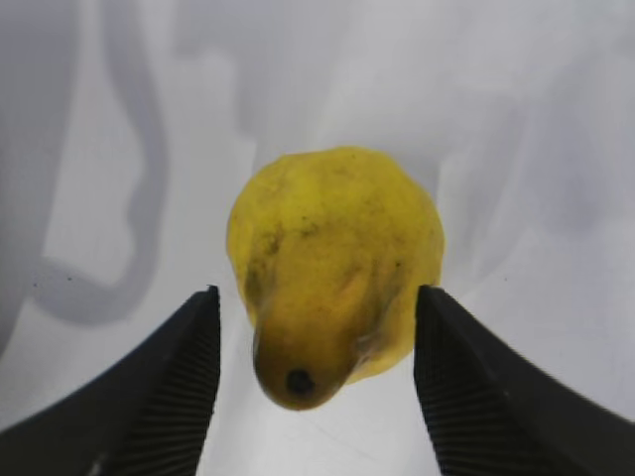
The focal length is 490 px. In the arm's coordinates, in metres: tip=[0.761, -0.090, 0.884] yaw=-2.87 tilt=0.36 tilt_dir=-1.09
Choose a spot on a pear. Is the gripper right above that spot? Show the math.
Pear: at (332, 268)
Spot straight below the gripper: (314, 322)
Gap right in the image ≈ 0.005 m
Gap up in the image ≈ 0.014 m
Image right, in the arm's axes = (cos(yaw), sin(yaw)) = (cos(-2.87), sin(-2.87)) = (-0.963, -0.268)
Image up, in the arm's axes = (-sin(yaw), cos(yaw)) = (0.268, -0.963)
Move = gap right * image right + gap up * image up = 0.005 * (-0.963, -0.268) + 0.014 * (0.268, -0.963) = (-0.001, -0.015) m
New position = tip + move = (0.761, -0.090) + (-0.001, -0.015) = (0.760, -0.105) m
Length of the move = sqrt((-0.001)^2 + (-0.015)^2) = 0.015 m
Lined up (within 0.02 m)? 0.015 < 0.02, so yes
